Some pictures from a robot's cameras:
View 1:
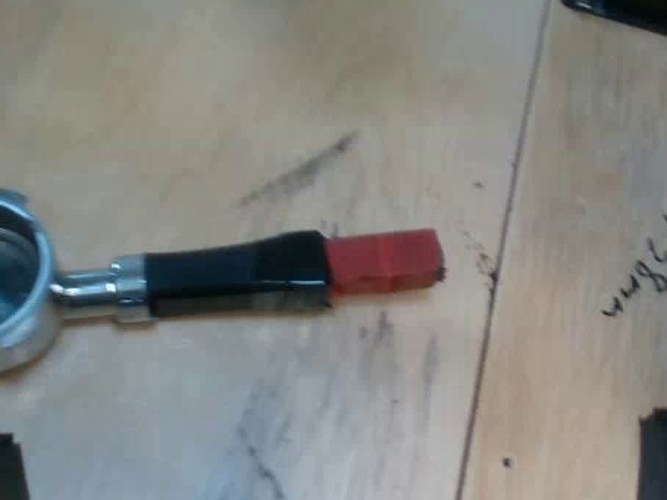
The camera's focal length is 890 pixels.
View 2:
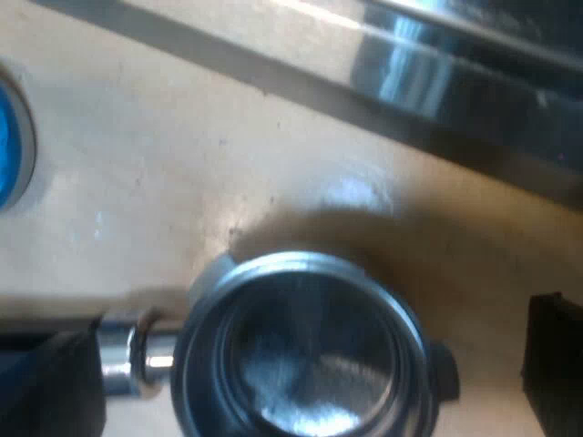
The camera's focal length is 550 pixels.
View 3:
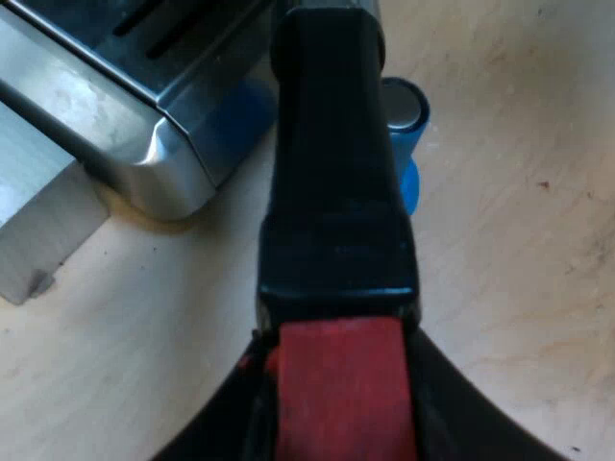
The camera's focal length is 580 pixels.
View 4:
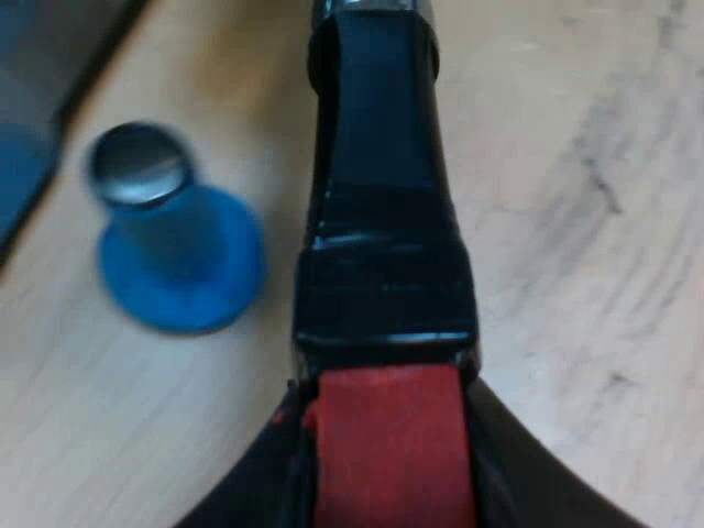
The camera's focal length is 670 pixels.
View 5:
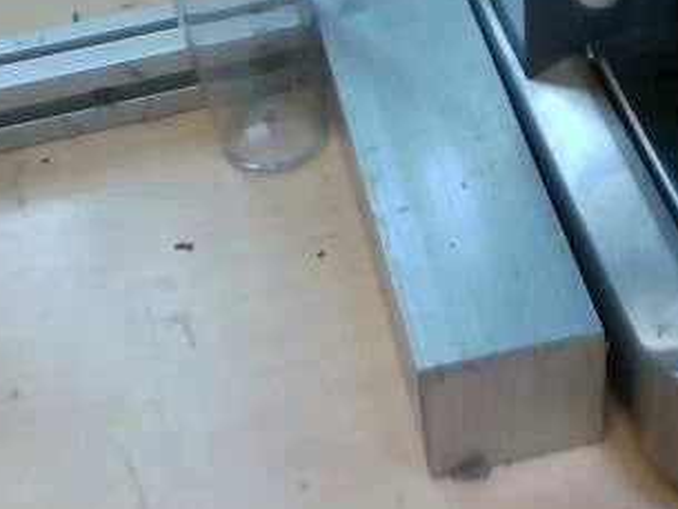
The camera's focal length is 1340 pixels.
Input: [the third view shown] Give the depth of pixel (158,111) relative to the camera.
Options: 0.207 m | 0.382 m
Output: 0.207 m
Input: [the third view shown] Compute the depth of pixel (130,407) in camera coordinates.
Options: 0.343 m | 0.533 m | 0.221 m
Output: 0.221 m
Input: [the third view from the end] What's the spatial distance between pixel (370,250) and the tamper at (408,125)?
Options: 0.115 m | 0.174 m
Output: 0.115 m
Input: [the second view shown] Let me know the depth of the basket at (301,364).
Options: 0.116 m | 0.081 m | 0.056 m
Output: 0.116 m
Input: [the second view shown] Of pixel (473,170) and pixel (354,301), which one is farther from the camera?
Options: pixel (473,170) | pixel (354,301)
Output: pixel (473,170)
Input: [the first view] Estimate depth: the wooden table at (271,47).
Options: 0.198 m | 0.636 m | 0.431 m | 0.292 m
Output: 0.431 m
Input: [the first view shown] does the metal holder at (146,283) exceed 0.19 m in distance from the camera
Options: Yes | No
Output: Yes
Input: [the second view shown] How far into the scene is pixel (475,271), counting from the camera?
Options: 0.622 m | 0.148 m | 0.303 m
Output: 0.148 m
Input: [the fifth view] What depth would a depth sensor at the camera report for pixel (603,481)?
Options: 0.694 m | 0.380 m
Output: 0.380 m
